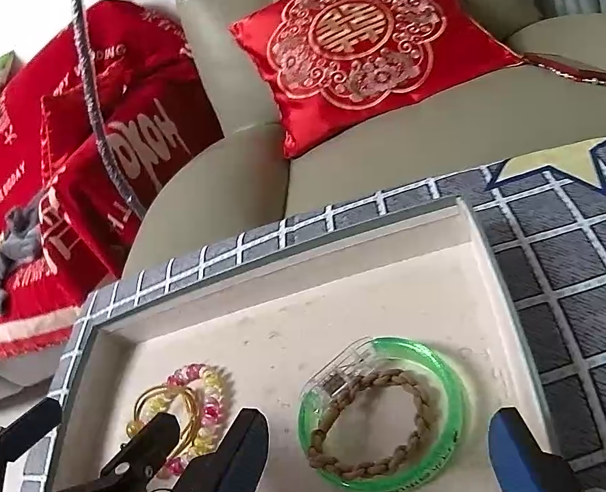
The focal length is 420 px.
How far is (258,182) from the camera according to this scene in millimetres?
625

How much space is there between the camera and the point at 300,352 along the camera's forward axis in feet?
0.751

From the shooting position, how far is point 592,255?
0.614ft

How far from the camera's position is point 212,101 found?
0.958 meters

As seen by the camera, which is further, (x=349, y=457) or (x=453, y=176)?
(x=453, y=176)

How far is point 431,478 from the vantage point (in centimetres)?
14.7

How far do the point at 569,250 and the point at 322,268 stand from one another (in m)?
0.145

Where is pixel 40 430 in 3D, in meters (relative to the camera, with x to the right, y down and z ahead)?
(-0.170, 0.103, 0.206)

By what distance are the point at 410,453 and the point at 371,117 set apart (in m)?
0.557

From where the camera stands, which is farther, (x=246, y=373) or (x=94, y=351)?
(x=94, y=351)

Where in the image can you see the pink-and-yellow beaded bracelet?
[200, 391]

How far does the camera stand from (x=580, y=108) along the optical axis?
0.409 meters

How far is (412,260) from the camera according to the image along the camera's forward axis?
0.793 ft

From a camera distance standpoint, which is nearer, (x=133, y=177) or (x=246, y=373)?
(x=246, y=373)

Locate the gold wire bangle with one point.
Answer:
(163,401)

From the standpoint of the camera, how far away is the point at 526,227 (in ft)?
0.731

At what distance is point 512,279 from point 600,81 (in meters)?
0.427

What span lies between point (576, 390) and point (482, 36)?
0.651 m

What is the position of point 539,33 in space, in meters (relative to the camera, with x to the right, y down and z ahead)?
(0.421, -0.430, 0.640)
